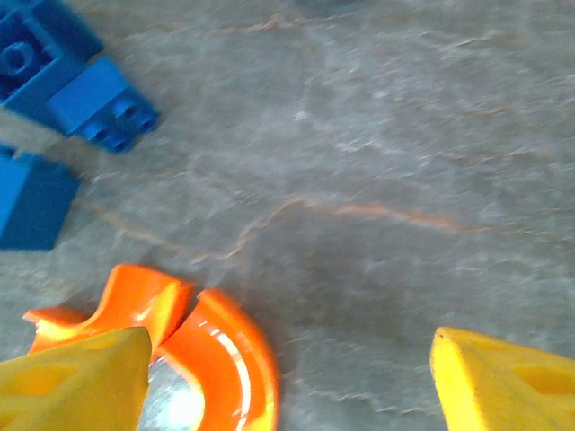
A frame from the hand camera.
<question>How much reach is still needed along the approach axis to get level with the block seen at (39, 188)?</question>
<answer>7.7cm</answer>
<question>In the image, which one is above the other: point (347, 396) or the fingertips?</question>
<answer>The fingertips</answer>
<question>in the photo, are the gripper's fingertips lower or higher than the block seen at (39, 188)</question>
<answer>Lower</answer>
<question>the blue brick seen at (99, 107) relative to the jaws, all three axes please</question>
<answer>Left 8.2cm, up 4.8cm, forward 8.4cm</answer>
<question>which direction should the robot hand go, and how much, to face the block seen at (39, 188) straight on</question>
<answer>Left 11.4cm, up 1.4cm</answer>
